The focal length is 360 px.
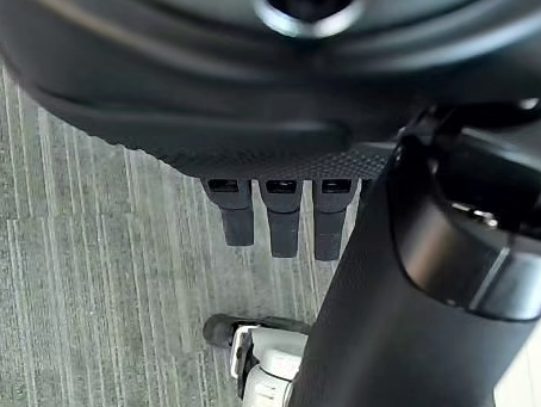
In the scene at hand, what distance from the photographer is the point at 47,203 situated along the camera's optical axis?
0.599 meters

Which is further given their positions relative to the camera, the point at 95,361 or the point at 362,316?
the point at 95,361

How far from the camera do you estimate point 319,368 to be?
7.8 cm

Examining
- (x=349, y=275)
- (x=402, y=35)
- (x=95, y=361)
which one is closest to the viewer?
(x=402, y=35)

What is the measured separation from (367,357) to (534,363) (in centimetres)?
70.4

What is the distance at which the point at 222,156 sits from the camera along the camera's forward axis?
8.4 centimetres

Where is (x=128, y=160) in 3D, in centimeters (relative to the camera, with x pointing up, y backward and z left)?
(6.5, -62.6, 22.7)

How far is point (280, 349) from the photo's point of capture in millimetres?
326

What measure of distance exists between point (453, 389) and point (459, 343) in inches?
0.64

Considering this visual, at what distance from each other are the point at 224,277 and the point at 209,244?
0.063 metres

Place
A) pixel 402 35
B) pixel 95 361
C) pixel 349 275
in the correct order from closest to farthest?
pixel 402 35
pixel 349 275
pixel 95 361

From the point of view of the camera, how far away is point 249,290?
0.620 metres

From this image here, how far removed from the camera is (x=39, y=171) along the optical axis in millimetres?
605

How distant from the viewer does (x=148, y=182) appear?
62.5 cm

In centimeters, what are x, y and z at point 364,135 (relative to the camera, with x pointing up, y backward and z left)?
(1.2, -6.7, -1.7)

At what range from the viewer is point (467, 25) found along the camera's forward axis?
0.046m

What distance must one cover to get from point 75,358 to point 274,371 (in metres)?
0.416

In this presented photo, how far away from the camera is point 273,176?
96mm

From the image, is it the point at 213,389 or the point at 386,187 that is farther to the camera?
the point at 213,389

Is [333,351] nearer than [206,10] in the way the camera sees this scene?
No

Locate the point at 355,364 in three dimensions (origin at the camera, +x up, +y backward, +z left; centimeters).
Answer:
(-3.4, -7.1, -1.8)

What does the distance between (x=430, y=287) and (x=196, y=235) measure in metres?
0.586

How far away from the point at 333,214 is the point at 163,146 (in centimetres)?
8.8
